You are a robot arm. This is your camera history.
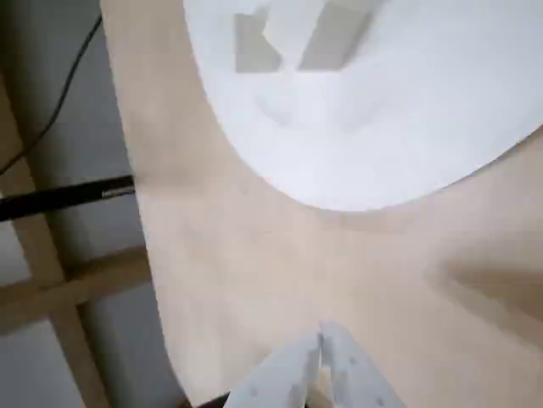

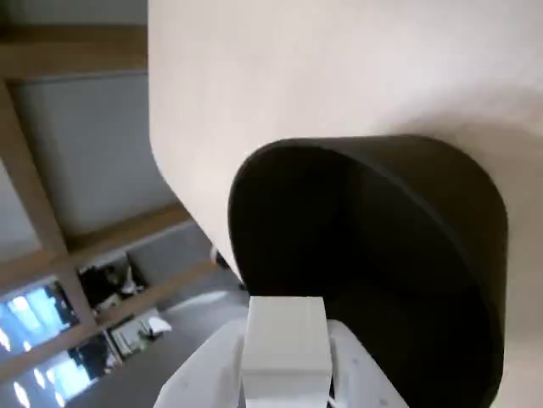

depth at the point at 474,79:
14.7 cm
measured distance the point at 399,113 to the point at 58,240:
71.2 cm
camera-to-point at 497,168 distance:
15.1 cm
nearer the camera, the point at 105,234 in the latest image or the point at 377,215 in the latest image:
The point at 377,215 in the latest image
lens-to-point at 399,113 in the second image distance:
17.8 cm
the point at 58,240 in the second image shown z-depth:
66.1 cm
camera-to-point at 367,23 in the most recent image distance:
17.5 cm
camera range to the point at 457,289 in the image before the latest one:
11.1 cm
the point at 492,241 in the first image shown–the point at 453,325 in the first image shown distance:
3.8 cm
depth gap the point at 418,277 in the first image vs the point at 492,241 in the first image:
2.3 cm
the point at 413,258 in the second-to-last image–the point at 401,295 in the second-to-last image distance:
1.9 cm
